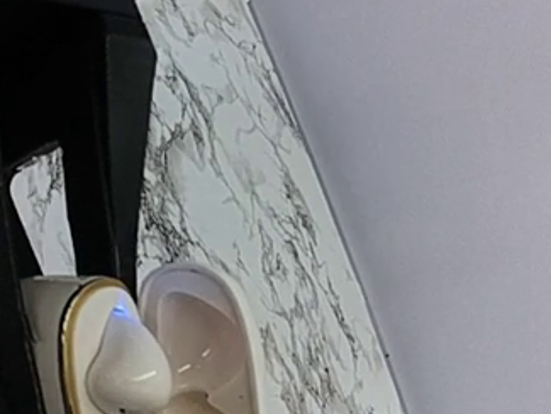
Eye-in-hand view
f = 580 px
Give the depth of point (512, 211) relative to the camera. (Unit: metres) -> 0.658 metres.
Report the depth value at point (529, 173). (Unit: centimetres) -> 64.5 centimetres.
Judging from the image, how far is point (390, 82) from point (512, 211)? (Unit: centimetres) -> 22.8 centimetres.
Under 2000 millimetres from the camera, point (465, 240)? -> Yes.
